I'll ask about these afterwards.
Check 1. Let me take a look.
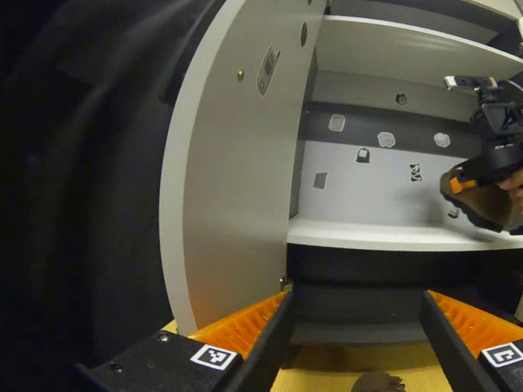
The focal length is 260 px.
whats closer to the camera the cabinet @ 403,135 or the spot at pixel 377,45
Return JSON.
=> {"result": "spot at pixel 377,45"}
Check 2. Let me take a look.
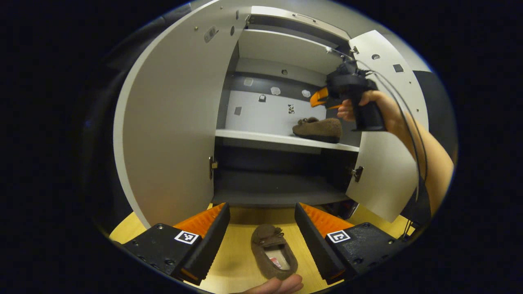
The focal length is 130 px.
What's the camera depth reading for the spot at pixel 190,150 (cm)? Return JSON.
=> {"result_cm": 17.8}
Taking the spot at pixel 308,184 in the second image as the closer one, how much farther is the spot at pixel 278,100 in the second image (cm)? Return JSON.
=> {"result_cm": 8.4}
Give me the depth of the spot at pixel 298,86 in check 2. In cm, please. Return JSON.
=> {"result_cm": 54.9}
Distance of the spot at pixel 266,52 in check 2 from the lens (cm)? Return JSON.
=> {"result_cm": 43.5}
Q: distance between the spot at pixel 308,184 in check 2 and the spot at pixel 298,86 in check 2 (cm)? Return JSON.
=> {"result_cm": 50.9}
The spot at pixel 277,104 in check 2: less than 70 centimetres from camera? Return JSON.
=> {"result": true}
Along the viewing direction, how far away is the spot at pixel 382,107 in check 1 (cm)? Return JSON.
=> {"result_cm": 54.2}
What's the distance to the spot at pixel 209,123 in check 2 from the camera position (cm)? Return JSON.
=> {"result_cm": 24.6}
